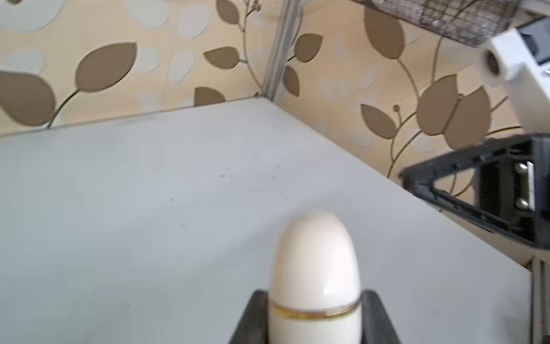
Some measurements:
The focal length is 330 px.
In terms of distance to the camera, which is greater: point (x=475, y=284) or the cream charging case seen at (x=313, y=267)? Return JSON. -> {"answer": "point (x=475, y=284)"}
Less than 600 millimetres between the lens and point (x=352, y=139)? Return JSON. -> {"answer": false}
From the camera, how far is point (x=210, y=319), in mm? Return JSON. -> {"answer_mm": 369}
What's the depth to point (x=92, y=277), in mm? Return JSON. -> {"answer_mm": 377}
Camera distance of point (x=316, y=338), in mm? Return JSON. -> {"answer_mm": 73}
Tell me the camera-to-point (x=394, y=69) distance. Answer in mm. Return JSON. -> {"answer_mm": 694}
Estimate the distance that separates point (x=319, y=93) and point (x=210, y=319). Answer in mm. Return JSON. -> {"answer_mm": 606}
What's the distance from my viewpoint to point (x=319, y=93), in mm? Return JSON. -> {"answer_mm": 841}
